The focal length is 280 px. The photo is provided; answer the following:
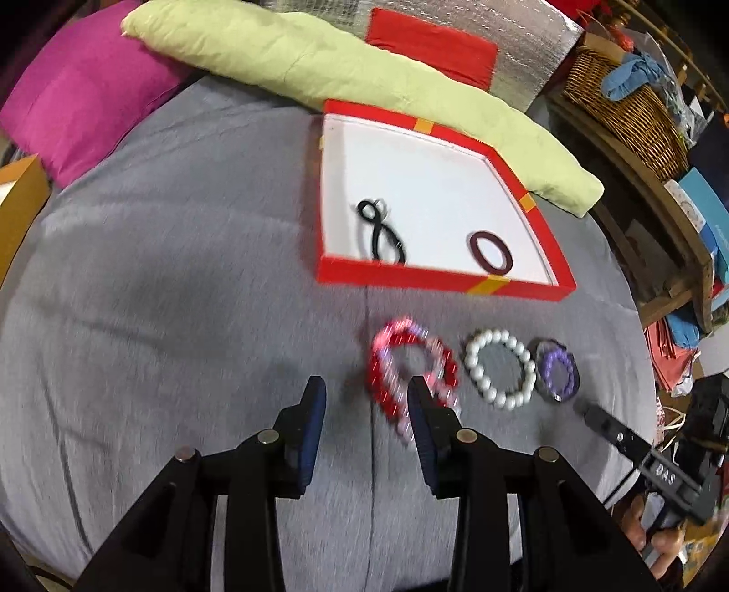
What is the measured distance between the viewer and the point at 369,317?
181mm

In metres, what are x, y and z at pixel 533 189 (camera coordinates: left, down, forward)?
(-0.299, -0.217, 0.393)

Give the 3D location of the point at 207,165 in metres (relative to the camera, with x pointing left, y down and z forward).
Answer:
(0.144, -0.135, 0.200)

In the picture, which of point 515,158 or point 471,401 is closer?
point 471,401

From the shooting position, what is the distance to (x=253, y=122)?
24.8cm

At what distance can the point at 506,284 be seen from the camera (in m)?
0.210

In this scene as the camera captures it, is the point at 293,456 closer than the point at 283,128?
Yes

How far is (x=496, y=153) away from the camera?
1.122 feet

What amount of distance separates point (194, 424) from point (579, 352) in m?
0.345

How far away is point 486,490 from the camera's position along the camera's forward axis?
56mm

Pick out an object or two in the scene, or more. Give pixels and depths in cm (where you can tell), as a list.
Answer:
- red box (438,278): 19.3 cm
- red-pink bracelets (413,369)

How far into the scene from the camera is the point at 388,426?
150 millimetres

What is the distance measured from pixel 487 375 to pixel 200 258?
8.52 inches

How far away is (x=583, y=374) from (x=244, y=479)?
0.311m

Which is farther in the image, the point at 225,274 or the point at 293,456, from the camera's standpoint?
the point at 225,274

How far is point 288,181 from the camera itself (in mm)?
220

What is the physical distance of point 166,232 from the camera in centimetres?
16.2

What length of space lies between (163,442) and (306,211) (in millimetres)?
191
